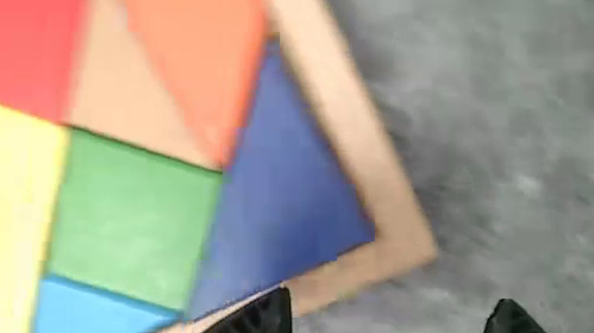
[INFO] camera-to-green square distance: 12.4 centimetres
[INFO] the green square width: 3.5 centimetres
